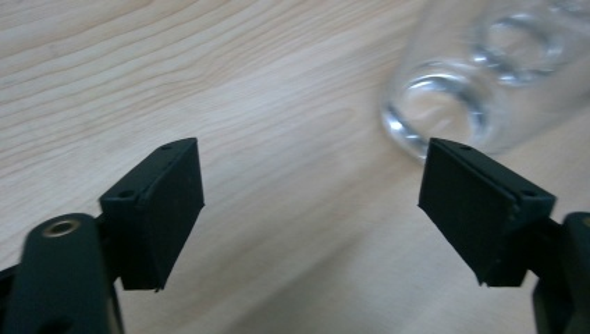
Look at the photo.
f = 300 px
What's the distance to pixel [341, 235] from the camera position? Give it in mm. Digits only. 135
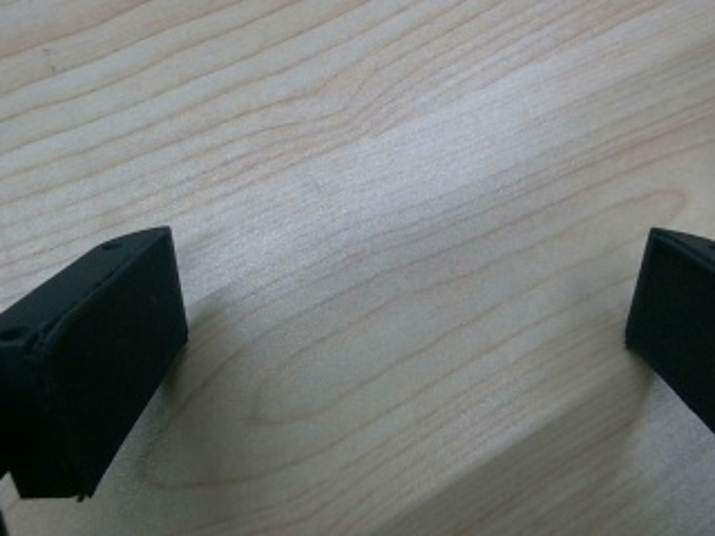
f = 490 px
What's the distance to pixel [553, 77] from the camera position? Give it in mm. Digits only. 123
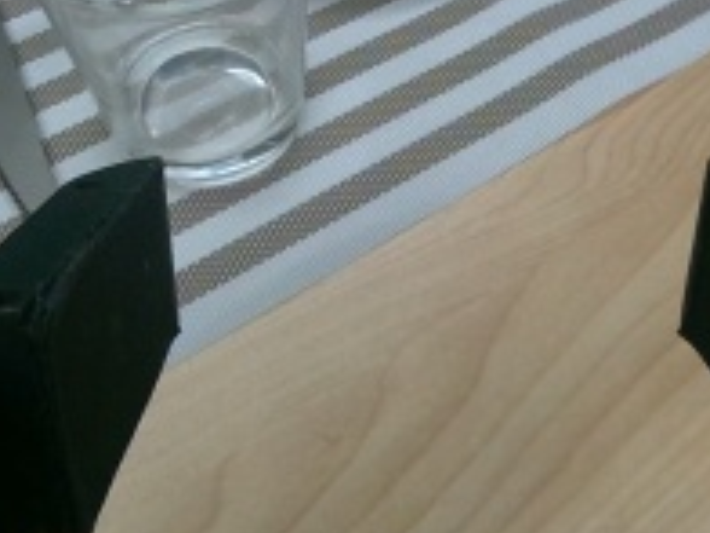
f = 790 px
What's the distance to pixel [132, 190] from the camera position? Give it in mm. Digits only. 96
